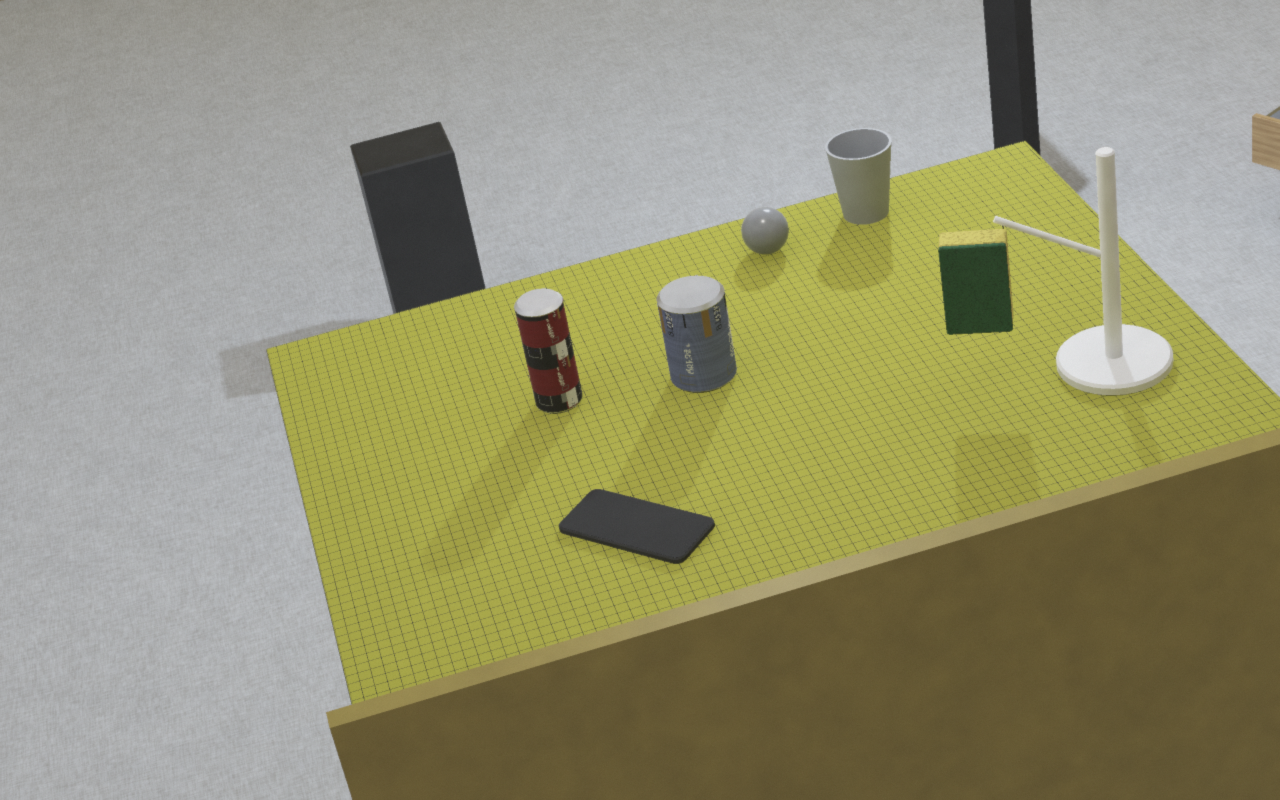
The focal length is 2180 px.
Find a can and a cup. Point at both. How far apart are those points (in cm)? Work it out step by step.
Can: pixel (697, 334), depth ~ 234.1 cm
Cup: pixel (861, 173), depth ~ 258.6 cm
Gap across the image ~ 28.2 cm
Depth gap = 258.6 - 234.1 = 24.5 cm
Total distance = sqrt(gap across the image**2 + depth gap**2) = sqrt(28.2**2 + 24.5**2) = 37.4 cm
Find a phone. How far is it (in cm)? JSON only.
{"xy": [637, 526], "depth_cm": 219.2}
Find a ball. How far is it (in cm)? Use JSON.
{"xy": [765, 230], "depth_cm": 257.5}
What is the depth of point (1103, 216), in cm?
220.0
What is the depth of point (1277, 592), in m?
1.885
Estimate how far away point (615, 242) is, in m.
4.238
